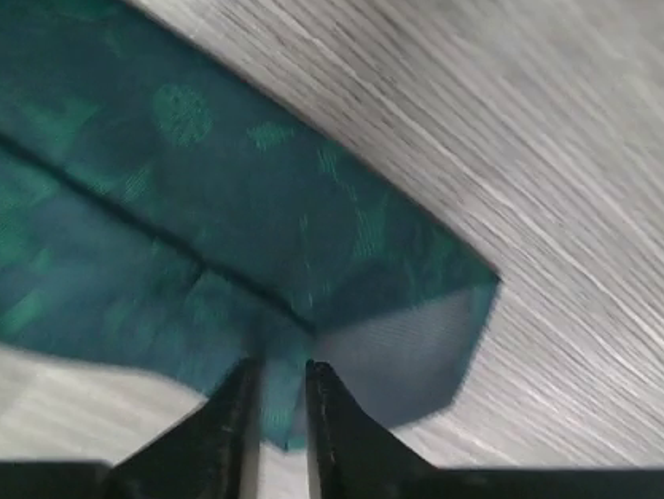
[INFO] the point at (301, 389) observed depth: 0.161 m.
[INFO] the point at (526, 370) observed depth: 0.192 m.
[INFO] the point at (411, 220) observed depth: 0.150 m.
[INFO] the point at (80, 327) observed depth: 0.127 m.
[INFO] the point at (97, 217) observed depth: 0.118 m.
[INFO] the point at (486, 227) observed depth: 0.156 m.
